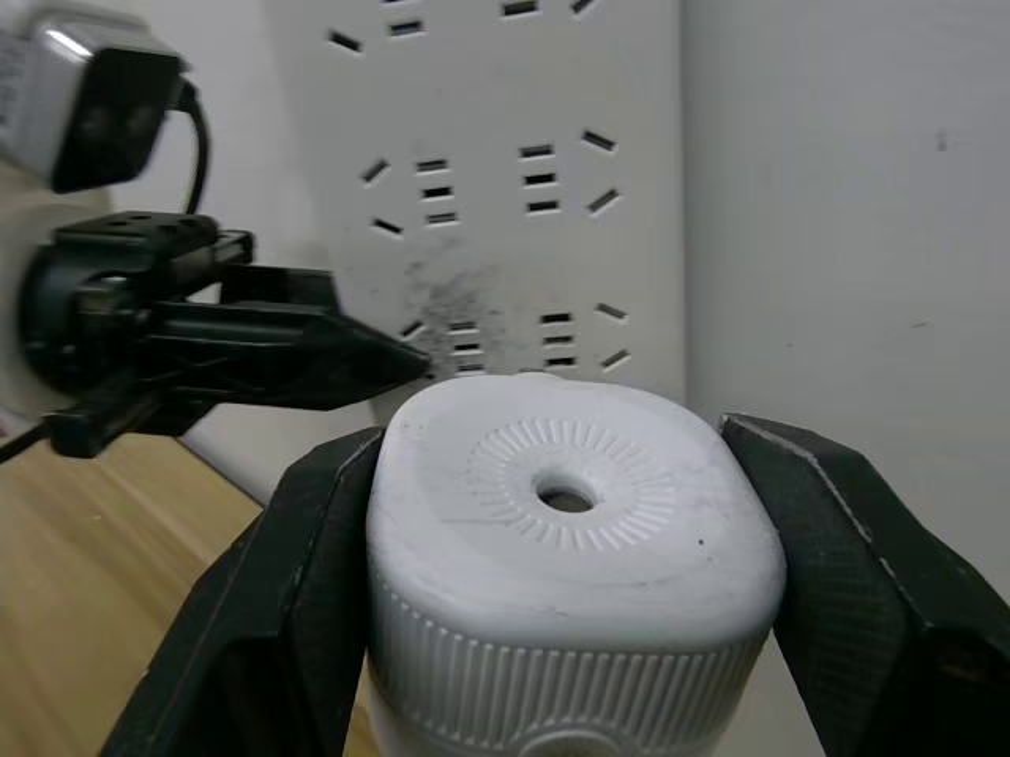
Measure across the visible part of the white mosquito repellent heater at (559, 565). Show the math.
True span ≈ 5.2 cm
Endpoints: (368, 565), (785, 565)
Span in the image = 785 - 368 = 417 px
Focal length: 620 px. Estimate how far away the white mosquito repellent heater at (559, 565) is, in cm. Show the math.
Depth = focal length * true span / span in the image = 620 * 5.2 / 417 = 7.7 cm
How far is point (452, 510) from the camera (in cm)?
7.9
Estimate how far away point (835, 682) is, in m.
0.068
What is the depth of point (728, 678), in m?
0.071
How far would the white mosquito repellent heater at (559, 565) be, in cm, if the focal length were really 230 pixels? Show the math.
Depth = focal length * true span / span in the image = 230 * 5.2 / 417 = 2.9 cm
